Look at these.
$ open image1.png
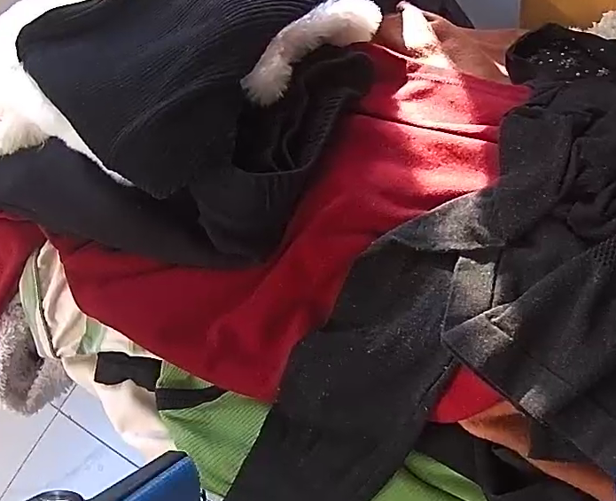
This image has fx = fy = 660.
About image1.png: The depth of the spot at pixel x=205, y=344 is 485 millimeters.
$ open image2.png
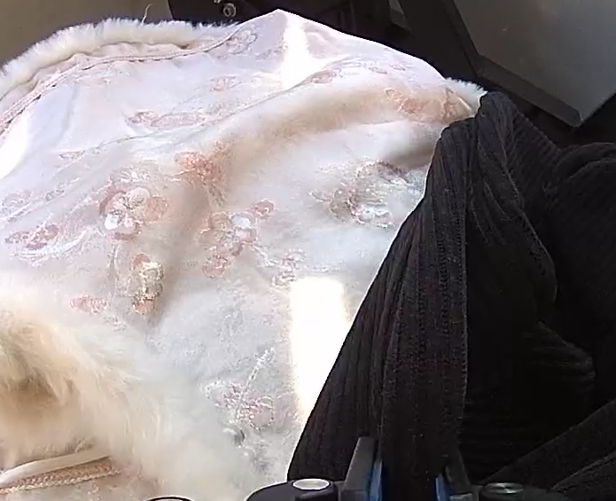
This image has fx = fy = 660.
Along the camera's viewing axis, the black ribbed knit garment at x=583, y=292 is 266 millimeters out.
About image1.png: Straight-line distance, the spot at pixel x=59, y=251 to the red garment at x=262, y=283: 186 millimeters.
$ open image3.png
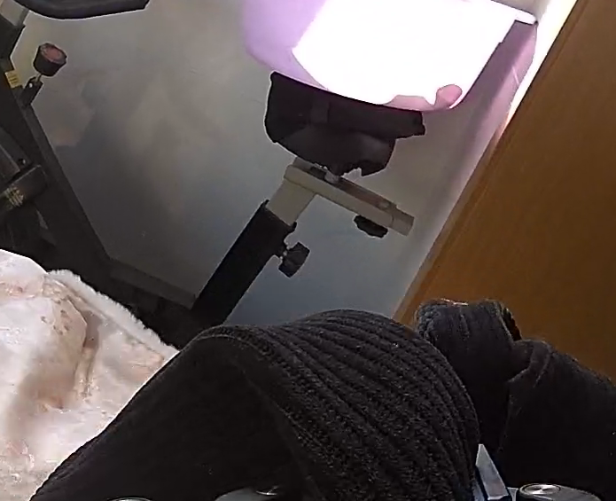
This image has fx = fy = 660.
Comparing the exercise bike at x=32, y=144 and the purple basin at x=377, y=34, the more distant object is the exercise bike.
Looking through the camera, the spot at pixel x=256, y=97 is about 1258 millimeters away.
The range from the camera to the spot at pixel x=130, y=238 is 1428 millimeters.
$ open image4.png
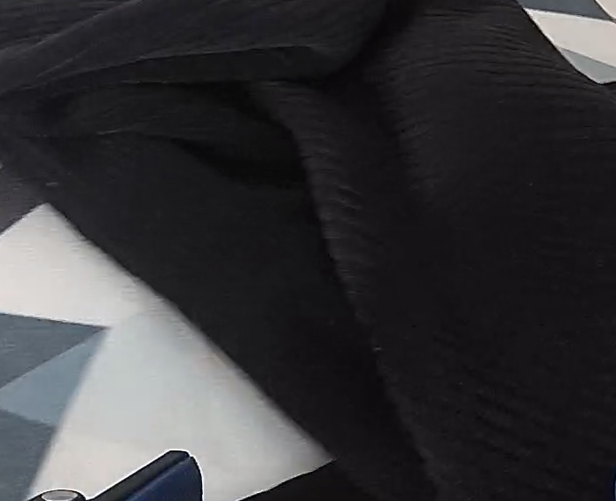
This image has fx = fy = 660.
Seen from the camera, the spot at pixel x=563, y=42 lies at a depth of 349 millimeters.
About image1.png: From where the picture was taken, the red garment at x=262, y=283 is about 478 millimeters away.
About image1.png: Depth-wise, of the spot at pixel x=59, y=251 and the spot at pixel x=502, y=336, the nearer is the spot at pixel x=502, y=336.
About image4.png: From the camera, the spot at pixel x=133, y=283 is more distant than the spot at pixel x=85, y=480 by 42 millimeters.
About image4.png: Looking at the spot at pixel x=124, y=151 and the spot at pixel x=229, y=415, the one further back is the spot at pixel x=124, y=151.
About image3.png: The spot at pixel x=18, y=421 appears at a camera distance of 459 millimeters.
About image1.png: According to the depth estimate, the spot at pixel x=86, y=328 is 539 millimeters from the camera.
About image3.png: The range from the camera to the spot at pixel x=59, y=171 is 1063 millimeters.
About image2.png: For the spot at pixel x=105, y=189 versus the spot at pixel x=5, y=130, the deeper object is the spot at pixel x=5, y=130.
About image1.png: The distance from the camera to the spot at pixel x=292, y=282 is 469 millimeters.
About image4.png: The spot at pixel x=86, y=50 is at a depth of 219 millimeters.
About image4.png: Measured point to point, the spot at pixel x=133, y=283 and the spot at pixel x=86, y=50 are 84 millimeters apart.
